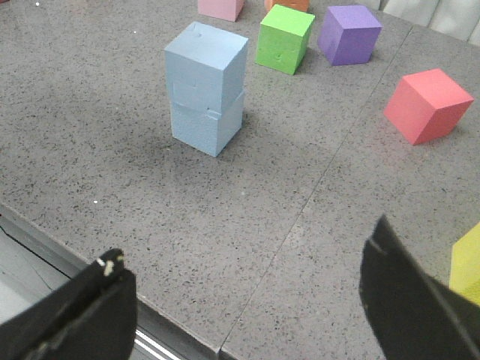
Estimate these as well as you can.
### need width of the red cube at (427, 104)
I need it in cm. Just the number.
9.0

### Do you know how wide the blue block at (205, 58) is? I need it in cm. Just the number.
7.9

### Which one is farther, camera-wise: the red cube at (427, 104) or the blue block at (205, 58)?
red cube

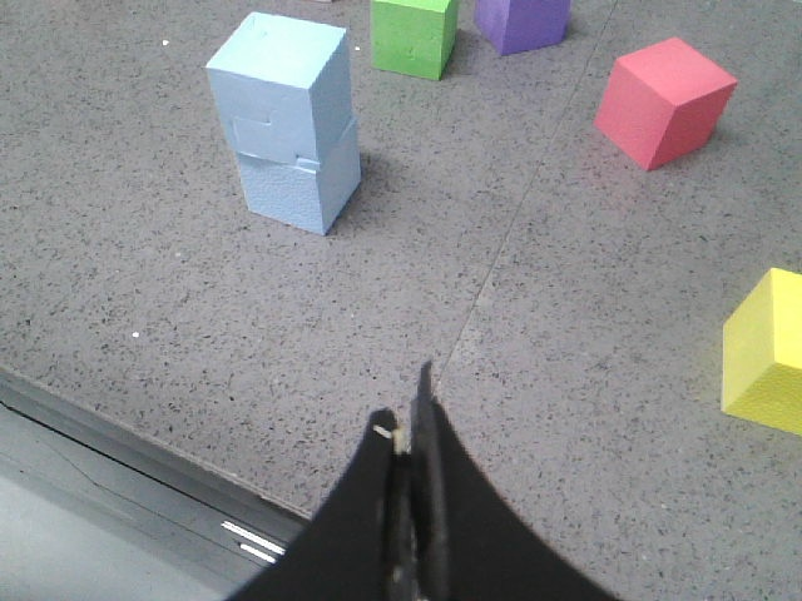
### Which one is farther, camera-wise: the red cube at (667, 94) or the blue block at (280, 75)?
red cube

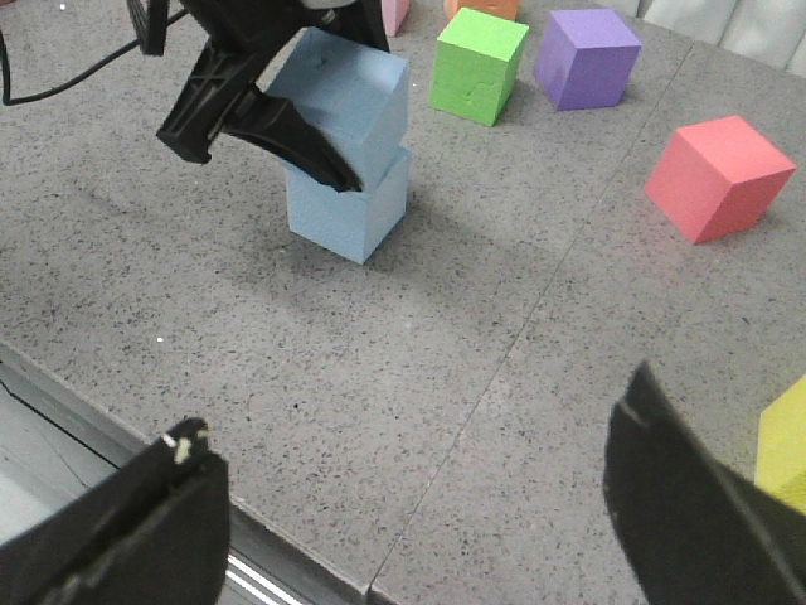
### Which one is farther, camera-wise: the blue block at (348, 87) or the red cube at (720, 173)?
red cube

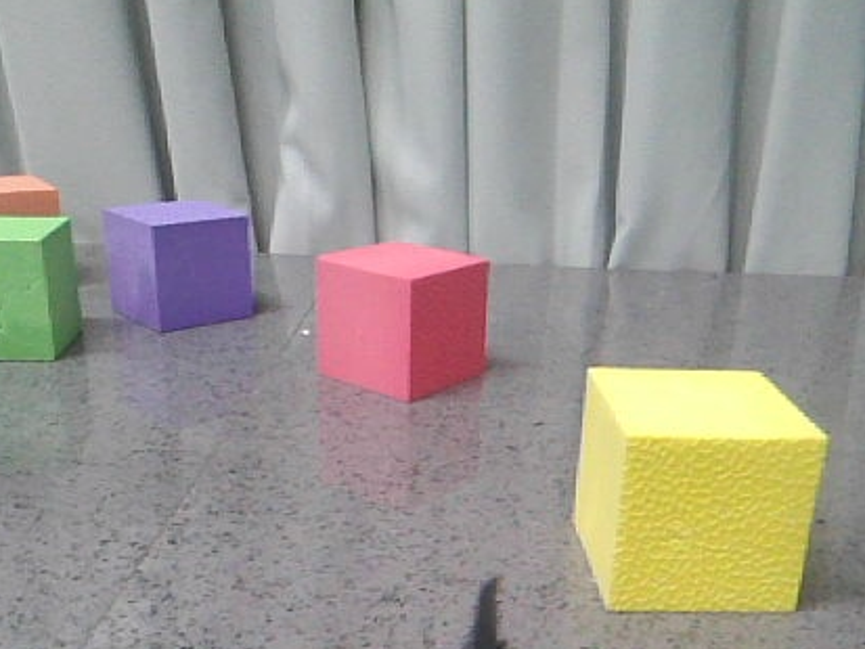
### Which one is farther, camera-wise: the red cube at (401, 308) or the yellow cube at (700, 472)?
red cube

